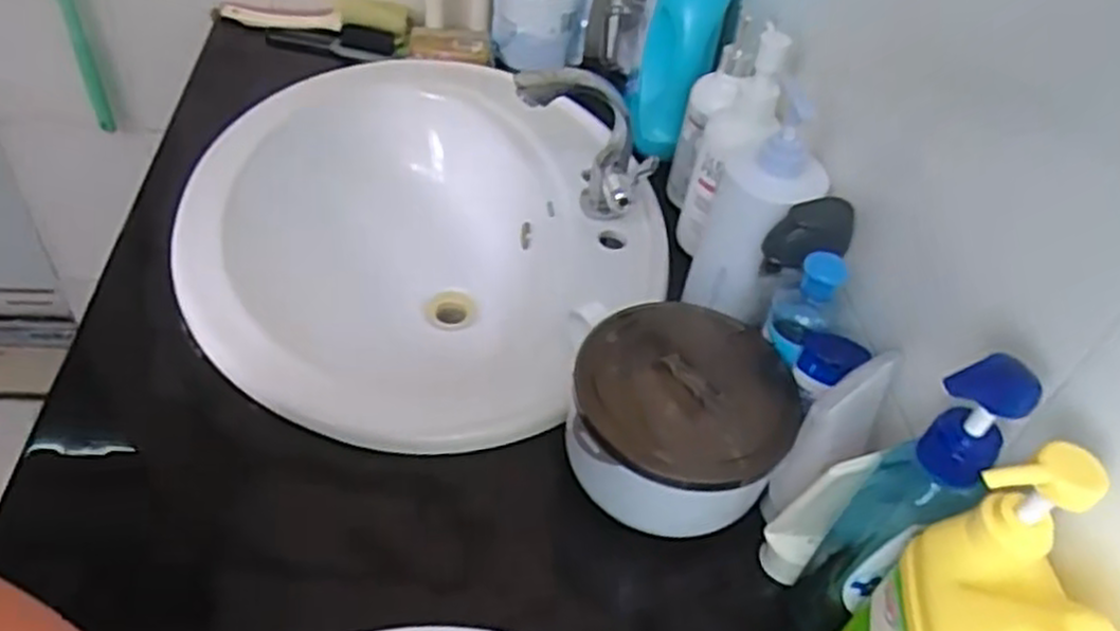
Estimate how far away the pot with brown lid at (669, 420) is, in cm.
59.5
